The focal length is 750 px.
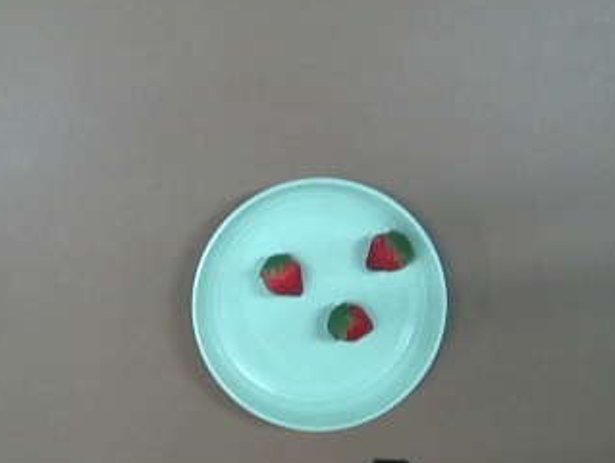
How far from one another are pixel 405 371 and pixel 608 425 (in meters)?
0.181

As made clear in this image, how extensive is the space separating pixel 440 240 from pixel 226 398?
217 mm

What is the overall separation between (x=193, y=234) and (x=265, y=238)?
58mm

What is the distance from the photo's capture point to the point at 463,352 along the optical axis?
63.6 cm

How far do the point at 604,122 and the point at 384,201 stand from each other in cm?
19.3

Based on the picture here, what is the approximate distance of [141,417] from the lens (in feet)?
1.989

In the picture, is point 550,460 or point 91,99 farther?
point 550,460

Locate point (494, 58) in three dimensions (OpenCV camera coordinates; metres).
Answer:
(0.146, -0.138, 0.618)

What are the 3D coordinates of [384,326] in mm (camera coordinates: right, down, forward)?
(60, 77, 619)

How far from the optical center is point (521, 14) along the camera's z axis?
2.027 ft

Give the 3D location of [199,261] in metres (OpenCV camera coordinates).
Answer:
(-0.084, 0.023, 0.574)

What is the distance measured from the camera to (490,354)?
639 millimetres

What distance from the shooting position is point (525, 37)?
620mm

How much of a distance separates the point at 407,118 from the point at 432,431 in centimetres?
25.7

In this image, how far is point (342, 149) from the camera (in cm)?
60.9

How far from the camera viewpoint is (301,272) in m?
0.590

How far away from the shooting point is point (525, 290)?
63.8 centimetres

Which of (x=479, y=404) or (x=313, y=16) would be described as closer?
(x=313, y=16)

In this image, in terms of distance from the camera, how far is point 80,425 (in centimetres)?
60.0

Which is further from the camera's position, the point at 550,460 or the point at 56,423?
the point at 550,460

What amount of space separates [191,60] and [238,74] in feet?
0.126
